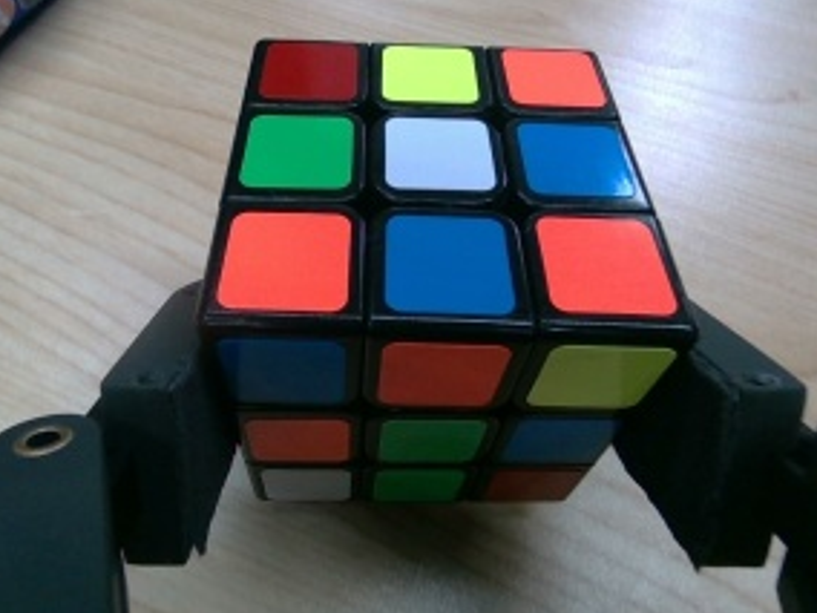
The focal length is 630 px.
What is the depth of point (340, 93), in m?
0.083
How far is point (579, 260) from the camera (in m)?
0.069
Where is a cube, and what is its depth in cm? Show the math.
Pixel: (444, 318)
Edges: (209, 268), (678, 279)
Size in pixels = √((678 − 209)² + (279 − 268)²) = 469 px
True size ≈ 5.1 cm
Depth = focal length × true size ÷ size in pixels = 630 × 5.1 ÷ 469 = 6.9 cm
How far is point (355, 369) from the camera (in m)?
0.069
